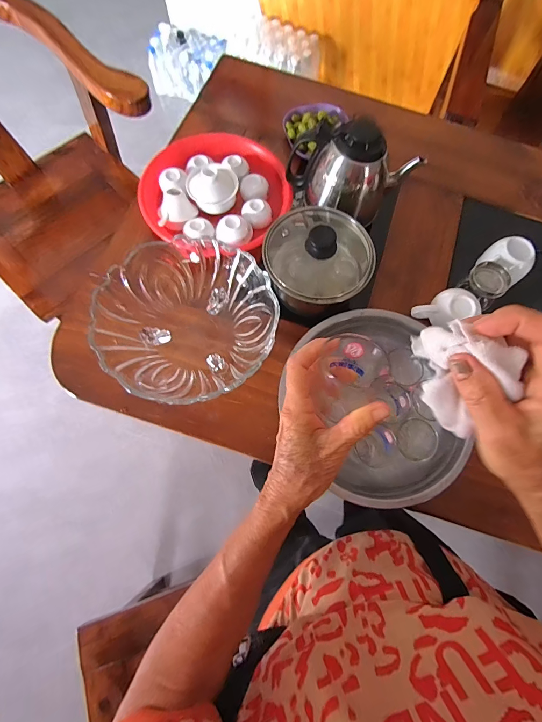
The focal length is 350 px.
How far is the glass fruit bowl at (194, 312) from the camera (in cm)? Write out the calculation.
Edges: (88, 324), (278, 324)
True size ≈ 26.8 cm
Apparent size = 278 − 88 = 190 px
Depth = focal length × true size / apparent size = 350 × 26.8 / 190 = 49.4 cm
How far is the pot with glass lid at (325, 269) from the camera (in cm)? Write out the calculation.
Edges: (262, 262), (376, 262)
True size ≈ 17.4 cm
Apparent size = 376 − 262 = 114 px
Depth = focal length × true size / apparent size = 350 × 17.4 / 114 = 53.4 cm
